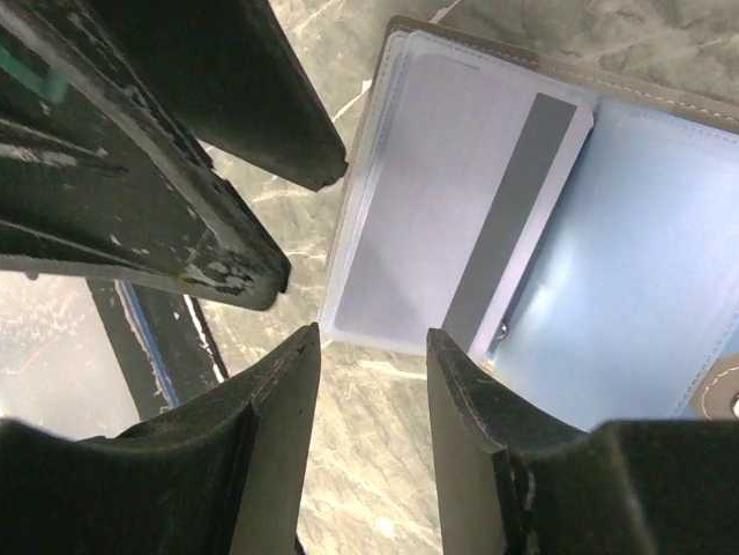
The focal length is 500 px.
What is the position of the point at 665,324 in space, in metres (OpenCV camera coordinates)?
(0.077, 0.012, 0.127)

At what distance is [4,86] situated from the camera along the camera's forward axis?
7.8cm

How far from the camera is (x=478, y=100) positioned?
5.05 inches

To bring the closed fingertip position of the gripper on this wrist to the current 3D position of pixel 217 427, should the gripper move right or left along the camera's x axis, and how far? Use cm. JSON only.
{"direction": "left", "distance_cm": 2.3}

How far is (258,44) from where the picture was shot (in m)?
0.121

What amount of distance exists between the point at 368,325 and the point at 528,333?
0.054m

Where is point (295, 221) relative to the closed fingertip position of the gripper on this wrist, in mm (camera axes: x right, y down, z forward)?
(-35, -44, 88)

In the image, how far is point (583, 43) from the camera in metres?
0.145

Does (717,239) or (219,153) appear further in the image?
(219,153)

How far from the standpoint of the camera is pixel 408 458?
22.0 centimetres

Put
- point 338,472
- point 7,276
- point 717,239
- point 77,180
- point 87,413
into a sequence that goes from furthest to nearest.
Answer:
point 7,276 → point 87,413 → point 338,472 → point 717,239 → point 77,180

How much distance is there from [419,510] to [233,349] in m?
0.136

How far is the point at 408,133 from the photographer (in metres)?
0.128

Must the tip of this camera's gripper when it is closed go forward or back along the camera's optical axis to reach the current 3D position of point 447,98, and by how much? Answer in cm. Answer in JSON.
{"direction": "back", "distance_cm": 2.3}

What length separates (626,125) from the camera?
0.447 ft

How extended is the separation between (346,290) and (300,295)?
10.0cm

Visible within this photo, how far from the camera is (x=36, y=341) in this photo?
496 millimetres

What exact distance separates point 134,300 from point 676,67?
1.104ft

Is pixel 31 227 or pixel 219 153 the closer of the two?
pixel 31 227

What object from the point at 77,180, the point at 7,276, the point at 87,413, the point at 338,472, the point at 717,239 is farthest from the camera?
the point at 7,276

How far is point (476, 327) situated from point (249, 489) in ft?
0.344

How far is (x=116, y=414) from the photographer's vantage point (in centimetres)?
40.4

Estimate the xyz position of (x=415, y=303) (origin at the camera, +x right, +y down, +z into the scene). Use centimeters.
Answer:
(1.4, 0.8, 15.4)

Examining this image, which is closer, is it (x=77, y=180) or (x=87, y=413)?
(x=77, y=180)

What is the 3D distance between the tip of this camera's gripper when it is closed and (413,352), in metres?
0.024

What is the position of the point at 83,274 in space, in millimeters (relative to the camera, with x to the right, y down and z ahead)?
(-55, -1, 99)
